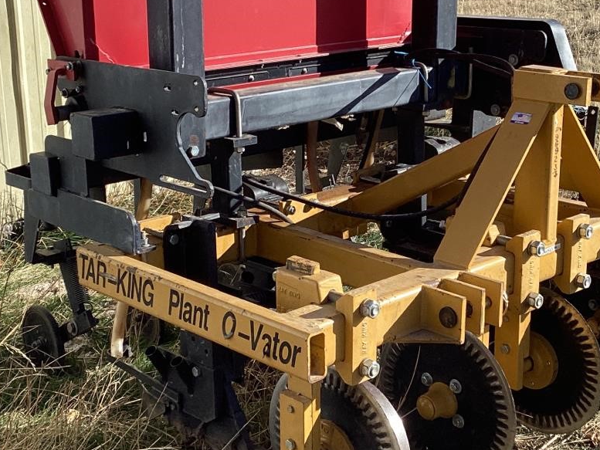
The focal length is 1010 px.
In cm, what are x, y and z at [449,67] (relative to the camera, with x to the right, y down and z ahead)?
(59, -62, 395)

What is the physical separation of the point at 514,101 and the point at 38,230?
5.79 feet

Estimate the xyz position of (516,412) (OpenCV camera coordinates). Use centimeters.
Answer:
(73, 63, 343)

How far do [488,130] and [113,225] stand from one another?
1281 millimetres

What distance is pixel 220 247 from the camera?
3.60 meters

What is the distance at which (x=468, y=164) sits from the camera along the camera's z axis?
3.48 metres

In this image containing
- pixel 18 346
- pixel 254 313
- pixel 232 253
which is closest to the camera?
pixel 254 313

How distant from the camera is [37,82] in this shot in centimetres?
614

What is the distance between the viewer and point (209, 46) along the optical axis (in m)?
3.58

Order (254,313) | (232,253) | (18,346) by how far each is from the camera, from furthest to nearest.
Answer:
(18,346)
(232,253)
(254,313)

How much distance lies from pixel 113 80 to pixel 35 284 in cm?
259

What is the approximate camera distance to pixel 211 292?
2938mm

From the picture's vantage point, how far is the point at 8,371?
4325 mm

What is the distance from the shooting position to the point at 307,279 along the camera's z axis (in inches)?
112

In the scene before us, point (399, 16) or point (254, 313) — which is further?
point (399, 16)

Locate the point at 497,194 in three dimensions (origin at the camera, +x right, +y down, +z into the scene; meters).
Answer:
(0.59, -0.09, 3.05)

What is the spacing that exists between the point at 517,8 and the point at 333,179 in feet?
34.1

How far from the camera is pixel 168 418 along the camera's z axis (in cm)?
355

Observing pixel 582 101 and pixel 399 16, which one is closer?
pixel 582 101

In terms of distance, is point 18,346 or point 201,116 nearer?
point 201,116

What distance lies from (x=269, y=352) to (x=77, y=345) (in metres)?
1.97

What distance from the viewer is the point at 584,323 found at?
360 centimetres

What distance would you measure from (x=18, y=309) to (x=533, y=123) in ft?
9.67
